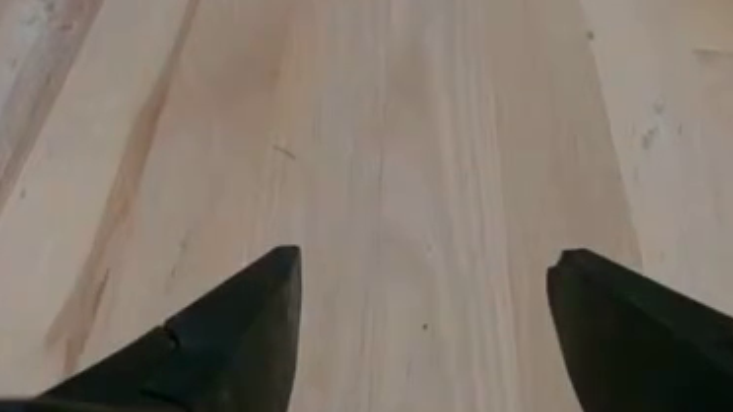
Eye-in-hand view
(1) how far away is pixel [253, 46] from the camera in this shot
Give it in centimeters. Just the number.
Solution: 28.7
(2) how far pixel [700, 166] from pixel [318, 158]
Give it in centimeters. Just the number.
Solution: 15.0
(3) i need the depth for pixel [318, 158]
Give it in centimeters. Just the number.
Solution: 25.1
(4) How far from the camera would you say pixel [493, 16] is? Give it in centimeters. Just the number.
Solution: 30.0
(5) Tell me which of pixel [318, 355] and pixel [194, 186] is more distant from the lens.
Solution: pixel [194, 186]
(6) Camera distance of pixel [682, 377]? Give it in centimeters. Just the number.
Solution: 7.2
(7) depth of pixel [700, 166]
Give it in centimeters. Just the number.
Solution: 25.1
(8) how far pixel [493, 16] from pixel [194, 186]
Give it in centimeters. Just the number.
Solution: 16.1
